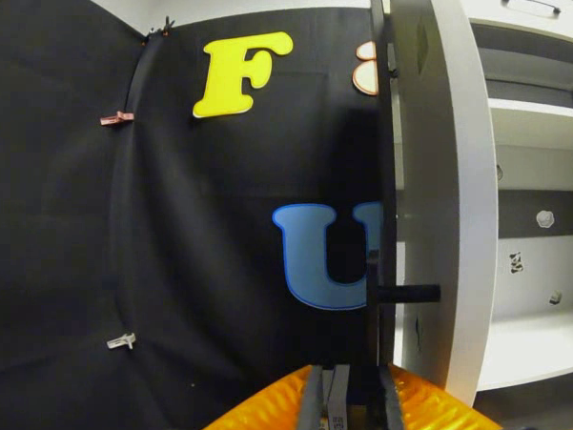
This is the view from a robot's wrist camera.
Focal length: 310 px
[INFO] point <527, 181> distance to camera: 53 centimeters
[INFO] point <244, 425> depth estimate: 8 centimeters
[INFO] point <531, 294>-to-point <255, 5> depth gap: 29 centimeters
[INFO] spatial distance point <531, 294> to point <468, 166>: 71 centimeters
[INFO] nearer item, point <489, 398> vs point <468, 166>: point <468, 166>
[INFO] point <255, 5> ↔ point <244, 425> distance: 116 centimeters
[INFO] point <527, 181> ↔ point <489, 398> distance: 53 centimeters
